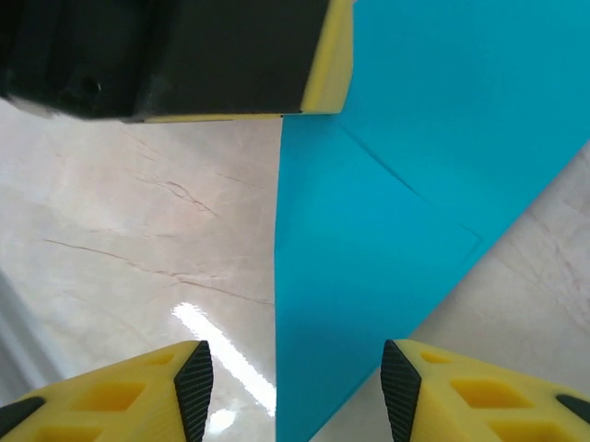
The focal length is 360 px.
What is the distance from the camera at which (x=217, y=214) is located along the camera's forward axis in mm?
156

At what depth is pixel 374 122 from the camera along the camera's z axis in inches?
5.27

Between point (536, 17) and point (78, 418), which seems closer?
point (78, 418)

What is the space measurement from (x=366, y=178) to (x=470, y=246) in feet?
0.138

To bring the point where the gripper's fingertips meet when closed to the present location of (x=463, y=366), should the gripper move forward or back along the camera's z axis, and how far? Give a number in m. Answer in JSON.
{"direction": "back", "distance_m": 0.021}

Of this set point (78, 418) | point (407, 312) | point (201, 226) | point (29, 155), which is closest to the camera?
point (78, 418)

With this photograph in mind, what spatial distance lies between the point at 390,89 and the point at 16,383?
0.210m

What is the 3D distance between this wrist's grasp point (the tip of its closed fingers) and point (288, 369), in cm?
3.7

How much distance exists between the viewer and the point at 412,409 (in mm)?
71

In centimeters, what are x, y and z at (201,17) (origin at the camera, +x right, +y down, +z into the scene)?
(-1.7, -3.9, 6.8)

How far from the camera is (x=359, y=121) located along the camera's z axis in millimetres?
135

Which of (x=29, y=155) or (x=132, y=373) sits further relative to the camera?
(x=29, y=155)

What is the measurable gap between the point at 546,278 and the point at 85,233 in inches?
7.59

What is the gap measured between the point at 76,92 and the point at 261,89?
0.035 meters

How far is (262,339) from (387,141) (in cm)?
8.7

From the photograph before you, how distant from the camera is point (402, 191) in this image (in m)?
0.129

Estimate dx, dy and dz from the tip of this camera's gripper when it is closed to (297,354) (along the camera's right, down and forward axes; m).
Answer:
(0.001, 0.011, 0.034)

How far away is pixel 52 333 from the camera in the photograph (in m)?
0.169

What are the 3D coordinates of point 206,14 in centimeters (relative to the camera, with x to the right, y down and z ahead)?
(-1.6, -3.9, 6.8)

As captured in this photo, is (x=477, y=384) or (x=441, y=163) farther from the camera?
(x=441, y=163)

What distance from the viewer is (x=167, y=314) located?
0.499 ft

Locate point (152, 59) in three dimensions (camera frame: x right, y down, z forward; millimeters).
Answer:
(-26, -31, 69)

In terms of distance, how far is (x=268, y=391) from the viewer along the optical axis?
0.432ft

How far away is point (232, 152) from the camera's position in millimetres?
161

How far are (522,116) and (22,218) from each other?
0.238 metres

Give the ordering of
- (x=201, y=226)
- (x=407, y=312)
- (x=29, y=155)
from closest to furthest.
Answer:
(x=407, y=312) → (x=201, y=226) → (x=29, y=155)

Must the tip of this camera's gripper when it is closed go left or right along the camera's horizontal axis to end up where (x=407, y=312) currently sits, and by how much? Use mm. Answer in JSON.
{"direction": "right", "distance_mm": 38}
